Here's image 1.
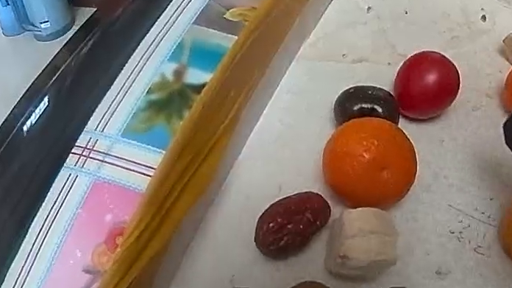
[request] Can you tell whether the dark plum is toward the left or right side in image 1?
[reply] right
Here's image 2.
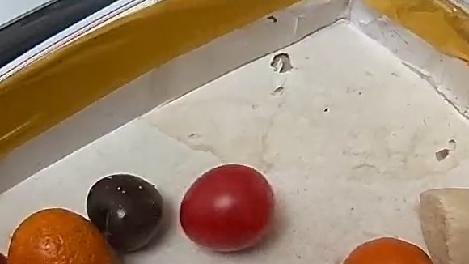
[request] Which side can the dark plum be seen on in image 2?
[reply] left
